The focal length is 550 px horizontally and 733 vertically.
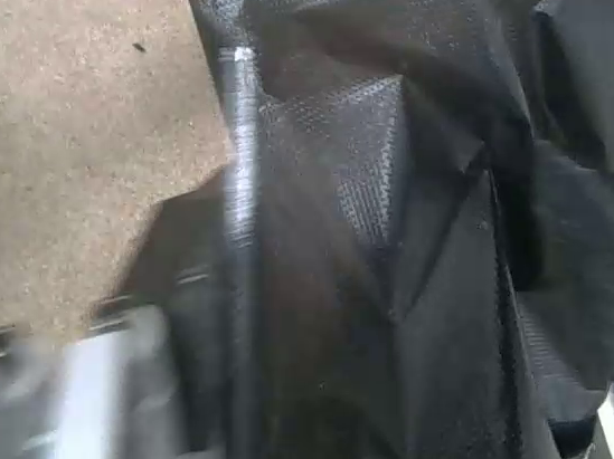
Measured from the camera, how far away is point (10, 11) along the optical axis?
1.566ft

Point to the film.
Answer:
(440, 143)

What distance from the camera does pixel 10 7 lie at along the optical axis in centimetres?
47.8

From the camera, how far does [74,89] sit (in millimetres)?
462

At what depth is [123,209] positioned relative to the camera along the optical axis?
437mm

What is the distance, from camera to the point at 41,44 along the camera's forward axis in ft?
1.54

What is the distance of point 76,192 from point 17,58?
0.11m

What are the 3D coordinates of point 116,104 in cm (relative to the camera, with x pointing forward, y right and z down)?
(46.0, -15.8, -7.9)

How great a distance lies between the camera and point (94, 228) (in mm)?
433

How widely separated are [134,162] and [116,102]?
0.05 metres

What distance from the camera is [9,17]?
1.563ft

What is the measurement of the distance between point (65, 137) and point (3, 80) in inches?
2.66

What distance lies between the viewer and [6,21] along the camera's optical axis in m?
0.47

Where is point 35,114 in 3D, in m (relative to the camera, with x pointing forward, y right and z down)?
(0.455, -0.221, -0.071)

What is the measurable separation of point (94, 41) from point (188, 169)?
0.12 metres
